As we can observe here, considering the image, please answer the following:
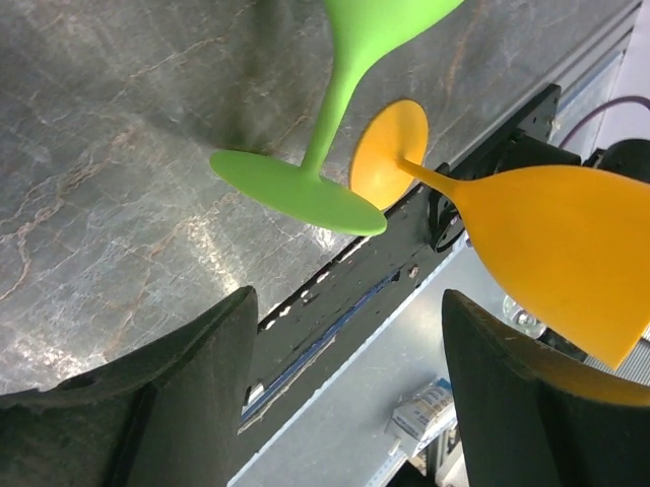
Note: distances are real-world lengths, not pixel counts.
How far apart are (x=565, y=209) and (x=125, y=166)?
18.3cm

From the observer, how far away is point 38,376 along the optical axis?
0.600ft

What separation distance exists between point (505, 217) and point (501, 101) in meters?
0.190

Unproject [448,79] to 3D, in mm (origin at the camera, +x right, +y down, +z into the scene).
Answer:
(82, -109, 285)

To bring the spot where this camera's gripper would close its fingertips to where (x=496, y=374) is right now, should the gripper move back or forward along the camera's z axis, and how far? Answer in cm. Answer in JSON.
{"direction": "back", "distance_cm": 5.9}

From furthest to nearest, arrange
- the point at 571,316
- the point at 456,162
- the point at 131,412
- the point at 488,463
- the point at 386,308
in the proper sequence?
the point at 386,308 > the point at 456,162 > the point at 571,316 > the point at 488,463 > the point at 131,412

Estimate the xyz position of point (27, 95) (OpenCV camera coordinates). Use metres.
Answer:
(-0.088, -0.044, 0.136)

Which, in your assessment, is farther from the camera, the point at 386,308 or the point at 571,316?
the point at 386,308

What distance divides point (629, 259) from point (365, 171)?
14.7cm

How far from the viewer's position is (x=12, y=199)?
5.76 inches

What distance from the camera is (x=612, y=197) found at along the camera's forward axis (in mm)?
182

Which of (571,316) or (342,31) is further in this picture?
(571,316)

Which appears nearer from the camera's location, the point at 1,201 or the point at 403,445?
the point at 1,201

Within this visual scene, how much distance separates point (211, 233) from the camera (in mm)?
210

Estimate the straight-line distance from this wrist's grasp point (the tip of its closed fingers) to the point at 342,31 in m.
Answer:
0.093

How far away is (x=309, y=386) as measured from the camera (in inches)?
13.61

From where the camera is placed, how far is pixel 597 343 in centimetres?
18.4

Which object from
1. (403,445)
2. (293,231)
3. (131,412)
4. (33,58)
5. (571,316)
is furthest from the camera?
(403,445)

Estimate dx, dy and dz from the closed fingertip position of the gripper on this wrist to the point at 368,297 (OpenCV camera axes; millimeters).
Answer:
(26, 24, 198)

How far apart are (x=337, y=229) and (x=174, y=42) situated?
0.285 ft

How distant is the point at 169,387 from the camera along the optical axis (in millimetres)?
79

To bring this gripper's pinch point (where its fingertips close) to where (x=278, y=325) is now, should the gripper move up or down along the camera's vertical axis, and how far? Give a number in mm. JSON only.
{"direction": "down", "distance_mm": 33}

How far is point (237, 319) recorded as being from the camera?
12.5cm

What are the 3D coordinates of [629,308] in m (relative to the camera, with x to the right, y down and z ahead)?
(0.124, 0.027, 0.168)

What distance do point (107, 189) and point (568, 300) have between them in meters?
0.194

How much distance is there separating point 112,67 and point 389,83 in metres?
0.149

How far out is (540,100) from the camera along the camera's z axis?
1.300 ft
